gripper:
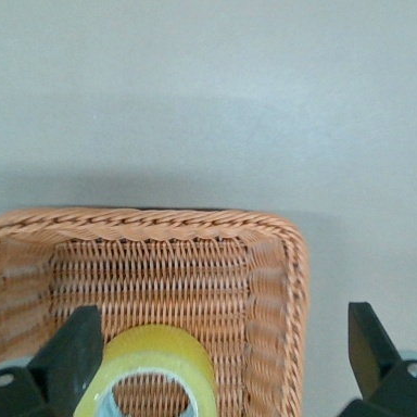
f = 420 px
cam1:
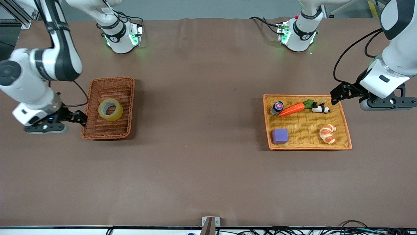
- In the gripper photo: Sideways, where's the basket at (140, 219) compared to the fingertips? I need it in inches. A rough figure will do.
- Estimate: 3 inches to the left.
